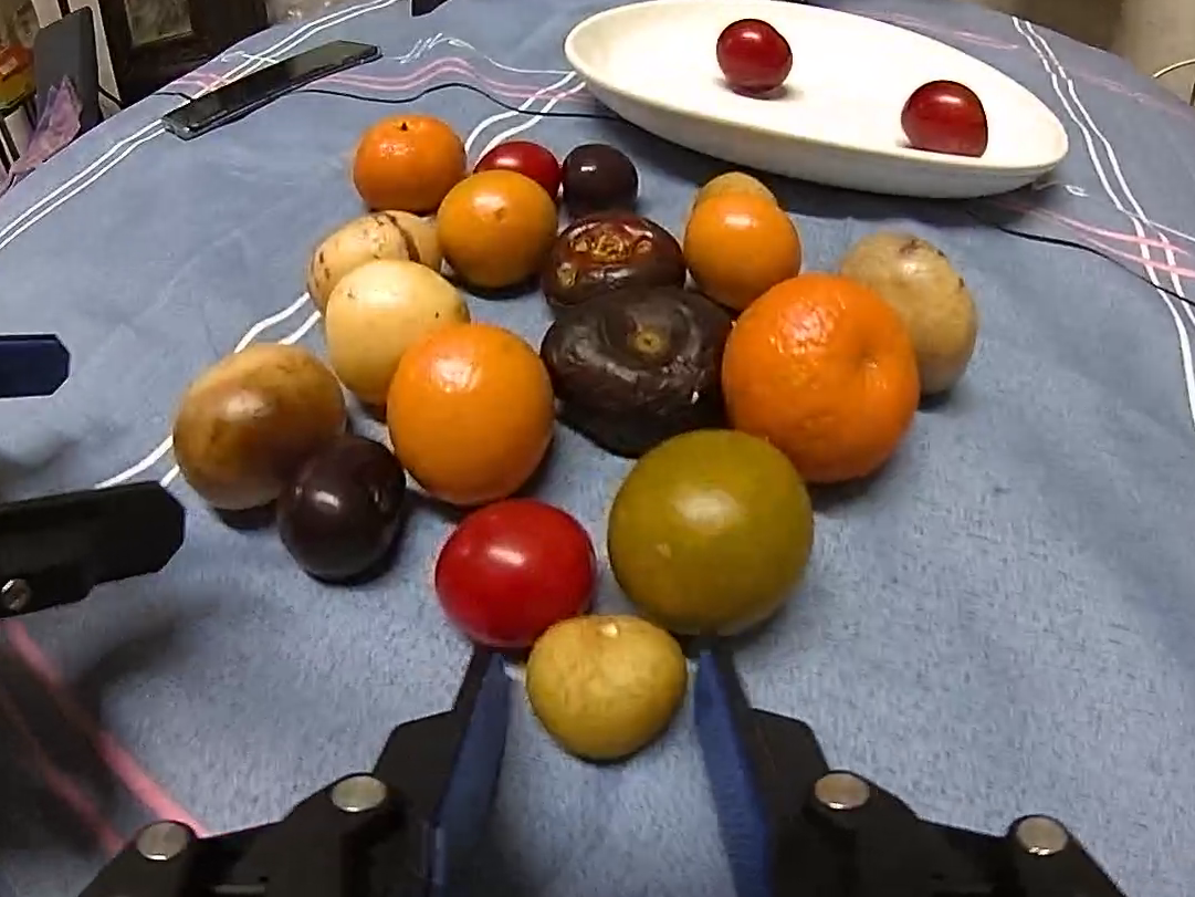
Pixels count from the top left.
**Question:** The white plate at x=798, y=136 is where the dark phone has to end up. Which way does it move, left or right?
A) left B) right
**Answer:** B)

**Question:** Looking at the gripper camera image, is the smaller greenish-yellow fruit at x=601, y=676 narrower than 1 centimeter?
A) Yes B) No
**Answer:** B)

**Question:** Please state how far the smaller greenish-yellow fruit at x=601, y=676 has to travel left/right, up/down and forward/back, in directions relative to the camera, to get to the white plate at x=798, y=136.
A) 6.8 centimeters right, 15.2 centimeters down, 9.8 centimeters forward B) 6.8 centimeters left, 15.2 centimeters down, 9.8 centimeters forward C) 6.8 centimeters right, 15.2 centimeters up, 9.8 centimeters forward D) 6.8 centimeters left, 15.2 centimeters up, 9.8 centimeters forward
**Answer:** C)

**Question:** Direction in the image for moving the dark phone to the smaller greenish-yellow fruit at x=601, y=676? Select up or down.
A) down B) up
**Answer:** A)

